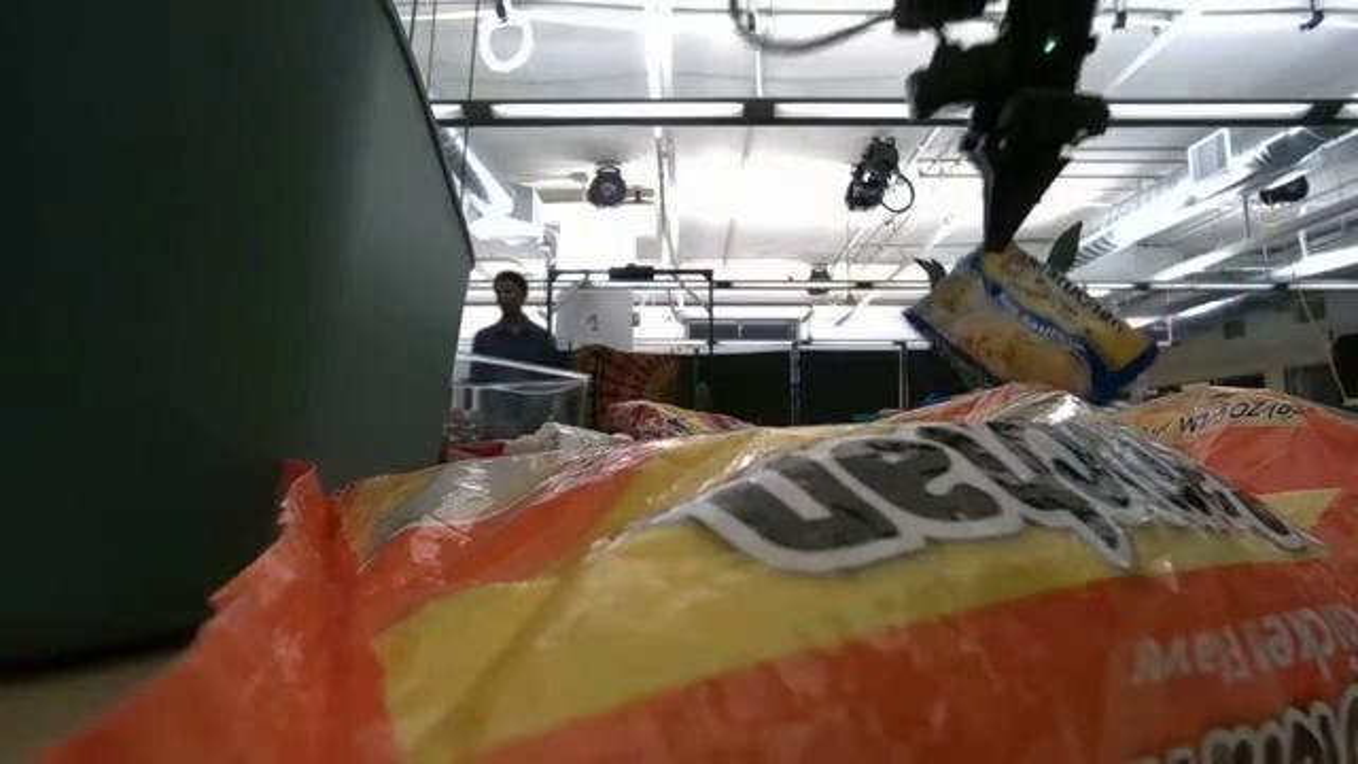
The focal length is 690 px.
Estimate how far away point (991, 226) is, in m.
0.503
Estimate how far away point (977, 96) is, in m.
0.475
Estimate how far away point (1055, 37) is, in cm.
45.3
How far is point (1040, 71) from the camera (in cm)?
45.9
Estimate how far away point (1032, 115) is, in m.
0.409
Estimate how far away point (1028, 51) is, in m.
0.461
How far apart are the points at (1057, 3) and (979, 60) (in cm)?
5.4
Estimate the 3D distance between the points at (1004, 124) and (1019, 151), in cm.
6.0
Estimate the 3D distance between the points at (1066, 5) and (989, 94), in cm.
6.7
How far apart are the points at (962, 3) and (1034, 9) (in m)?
0.047
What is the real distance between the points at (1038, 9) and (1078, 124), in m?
0.106
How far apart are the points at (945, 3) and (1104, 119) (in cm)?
15.0
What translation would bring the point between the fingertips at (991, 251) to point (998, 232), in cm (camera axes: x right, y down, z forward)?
0.0, -1.2, -1.1
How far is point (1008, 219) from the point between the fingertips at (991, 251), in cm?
2.6
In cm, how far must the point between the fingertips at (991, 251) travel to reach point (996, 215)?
2.8
